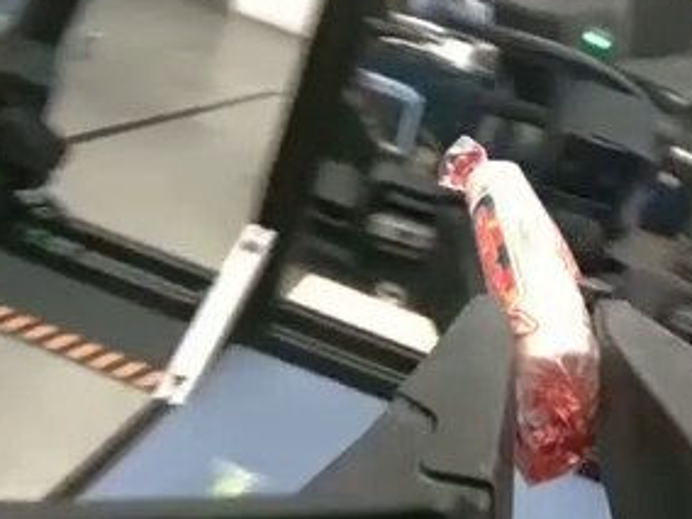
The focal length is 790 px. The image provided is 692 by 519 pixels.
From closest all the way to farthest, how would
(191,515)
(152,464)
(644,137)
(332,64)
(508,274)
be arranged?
(191,515), (508,274), (644,137), (152,464), (332,64)

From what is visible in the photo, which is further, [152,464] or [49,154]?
[49,154]

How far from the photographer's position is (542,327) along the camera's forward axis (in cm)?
10.1

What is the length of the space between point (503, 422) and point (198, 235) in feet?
9.372

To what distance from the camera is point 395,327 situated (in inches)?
30.66

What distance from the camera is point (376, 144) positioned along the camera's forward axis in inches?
24.73

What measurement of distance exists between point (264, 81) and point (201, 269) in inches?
174.11

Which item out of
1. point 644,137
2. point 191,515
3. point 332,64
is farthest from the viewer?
point 332,64

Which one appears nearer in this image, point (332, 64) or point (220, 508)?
point (220, 508)

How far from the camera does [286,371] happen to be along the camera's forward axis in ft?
2.201

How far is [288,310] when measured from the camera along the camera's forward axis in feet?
2.392

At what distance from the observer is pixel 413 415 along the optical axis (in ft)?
0.239

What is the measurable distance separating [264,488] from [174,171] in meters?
2.942

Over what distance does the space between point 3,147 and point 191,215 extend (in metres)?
2.321

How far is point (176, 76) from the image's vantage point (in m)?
4.651

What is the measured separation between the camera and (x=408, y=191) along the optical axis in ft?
1.171

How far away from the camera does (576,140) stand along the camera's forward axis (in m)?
0.339

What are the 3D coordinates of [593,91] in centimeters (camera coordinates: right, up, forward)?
(11.4, 7.7, 34.8)

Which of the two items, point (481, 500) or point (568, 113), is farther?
point (568, 113)

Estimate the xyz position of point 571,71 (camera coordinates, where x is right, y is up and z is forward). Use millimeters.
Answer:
(109, 91, 366)

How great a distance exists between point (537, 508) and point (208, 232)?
242.3 centimetres

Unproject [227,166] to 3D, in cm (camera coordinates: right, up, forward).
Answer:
(-49.8, 41.2, 357.1)
